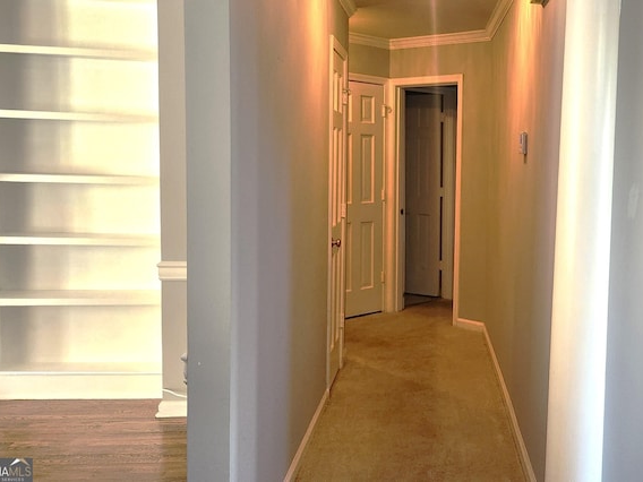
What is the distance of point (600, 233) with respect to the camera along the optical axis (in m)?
1.74

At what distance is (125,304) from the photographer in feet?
12.9

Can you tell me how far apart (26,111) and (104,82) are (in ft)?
1.58

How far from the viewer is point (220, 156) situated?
1.86 meters

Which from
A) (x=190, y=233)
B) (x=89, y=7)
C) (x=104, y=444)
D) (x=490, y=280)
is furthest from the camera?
(x=490, y=280)

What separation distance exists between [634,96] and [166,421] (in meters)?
2.77

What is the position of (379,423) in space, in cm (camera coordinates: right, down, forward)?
(32, 99, 369)

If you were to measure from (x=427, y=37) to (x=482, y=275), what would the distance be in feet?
7.00

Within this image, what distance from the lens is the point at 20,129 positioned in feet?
13.3

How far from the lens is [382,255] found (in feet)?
21.2

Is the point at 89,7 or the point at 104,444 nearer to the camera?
the point at 104,444

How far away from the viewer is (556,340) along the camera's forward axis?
187 cm

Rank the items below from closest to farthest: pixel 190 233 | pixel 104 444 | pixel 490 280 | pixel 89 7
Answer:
pixel 190 233
pixel 104 444
pixel 89 7
pixel 490 280

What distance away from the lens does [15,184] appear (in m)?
4.08

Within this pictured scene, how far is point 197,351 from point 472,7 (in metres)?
3.85

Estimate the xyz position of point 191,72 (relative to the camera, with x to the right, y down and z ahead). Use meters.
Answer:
(-0.35, -0.45, 1.84)

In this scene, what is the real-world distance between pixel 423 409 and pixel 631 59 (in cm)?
253

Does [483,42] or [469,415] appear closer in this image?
[469,415]

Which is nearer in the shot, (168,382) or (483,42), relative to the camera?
(168,382)

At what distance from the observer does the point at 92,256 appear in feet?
13.5

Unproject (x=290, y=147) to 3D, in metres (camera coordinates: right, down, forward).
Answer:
(-0.13, -0.38, 2.80)

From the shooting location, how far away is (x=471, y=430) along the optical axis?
11.8 feet

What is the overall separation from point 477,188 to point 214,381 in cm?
437
